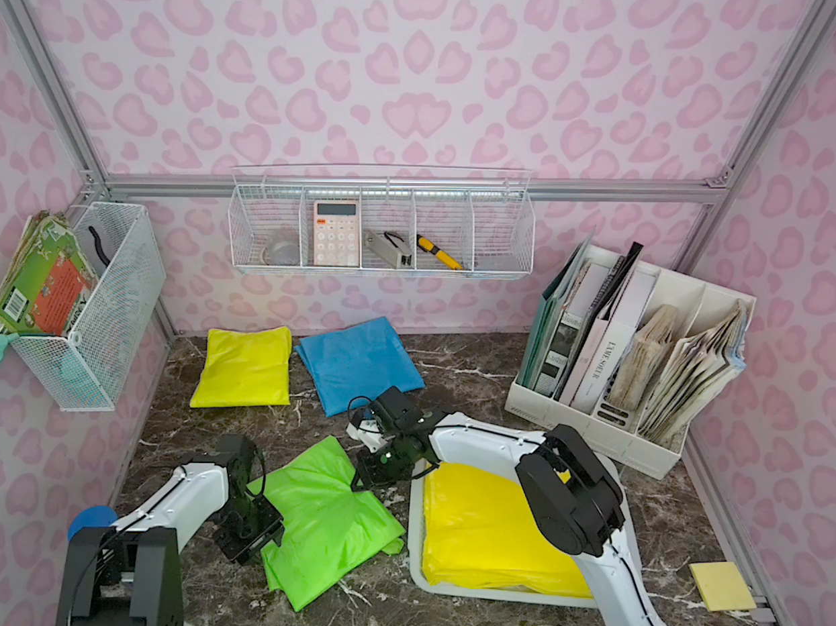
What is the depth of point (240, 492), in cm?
70.0
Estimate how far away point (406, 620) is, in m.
0.818
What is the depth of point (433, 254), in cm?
99.9
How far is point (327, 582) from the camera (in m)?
0.840
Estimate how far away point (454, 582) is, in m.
0.747
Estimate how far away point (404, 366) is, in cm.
113.8
